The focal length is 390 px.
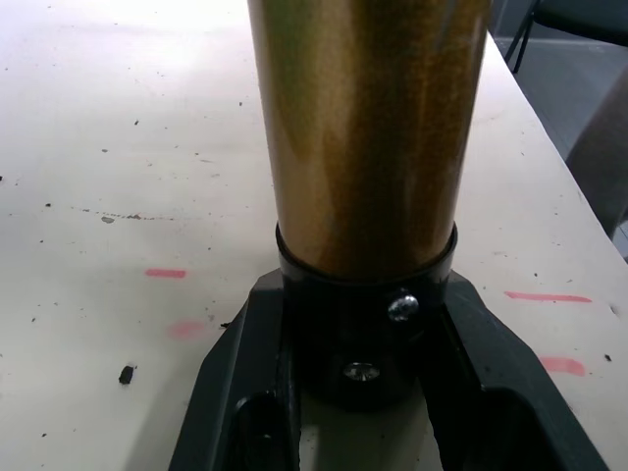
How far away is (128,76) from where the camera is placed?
0.659ft

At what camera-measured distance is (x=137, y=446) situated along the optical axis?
0.081 meters

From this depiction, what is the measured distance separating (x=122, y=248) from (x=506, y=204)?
5.02 inches

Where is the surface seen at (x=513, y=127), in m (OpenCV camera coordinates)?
(0.089, -0.047, 0.169)

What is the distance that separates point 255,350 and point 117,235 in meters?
0.082

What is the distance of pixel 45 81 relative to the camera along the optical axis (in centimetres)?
19.6

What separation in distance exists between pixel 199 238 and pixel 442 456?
87 millimetres

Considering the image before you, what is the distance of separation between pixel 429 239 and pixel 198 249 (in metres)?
0.079

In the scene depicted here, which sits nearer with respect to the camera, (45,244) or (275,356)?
(275,356)

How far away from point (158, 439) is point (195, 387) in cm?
3.1

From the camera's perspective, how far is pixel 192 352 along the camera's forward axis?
3.73 inches

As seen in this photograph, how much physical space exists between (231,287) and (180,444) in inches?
2.19

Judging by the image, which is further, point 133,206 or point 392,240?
point 133,206

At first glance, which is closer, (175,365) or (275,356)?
(275,356)

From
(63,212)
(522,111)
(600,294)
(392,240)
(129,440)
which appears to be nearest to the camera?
(392,240)

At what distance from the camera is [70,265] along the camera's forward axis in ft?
0.372

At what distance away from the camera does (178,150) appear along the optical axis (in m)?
0.155

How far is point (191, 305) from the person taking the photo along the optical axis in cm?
10.4

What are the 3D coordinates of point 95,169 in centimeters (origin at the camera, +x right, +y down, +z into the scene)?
(-8.3, -2.4, 14.6)

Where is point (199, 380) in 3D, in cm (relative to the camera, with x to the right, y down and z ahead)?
(-1.8, 2.4, 6.2)

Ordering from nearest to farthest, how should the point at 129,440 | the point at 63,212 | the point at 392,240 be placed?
1. the point at 392,240
2. the point at 129,440
3. the point at 63,212

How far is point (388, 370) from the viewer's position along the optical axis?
71 millimetres

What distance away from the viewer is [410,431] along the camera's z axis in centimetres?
8.2
